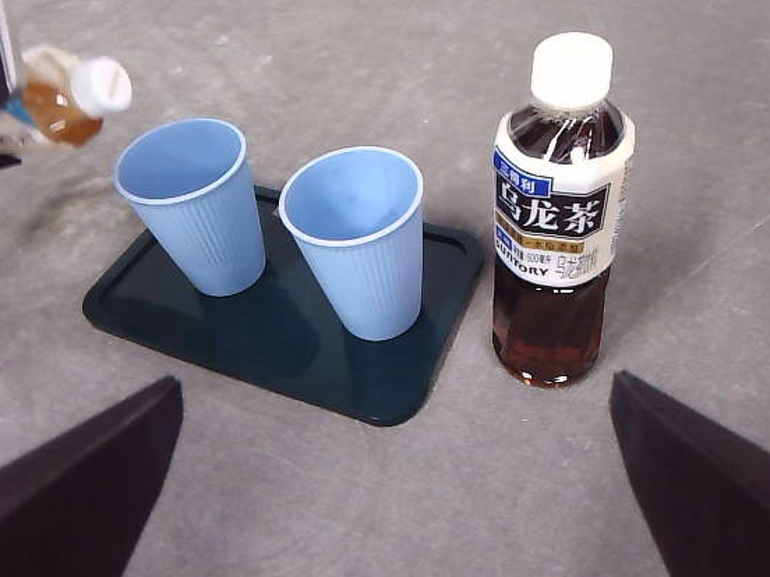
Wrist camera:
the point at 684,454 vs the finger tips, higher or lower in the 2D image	lower
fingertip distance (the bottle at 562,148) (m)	0.164
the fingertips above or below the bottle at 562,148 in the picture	below
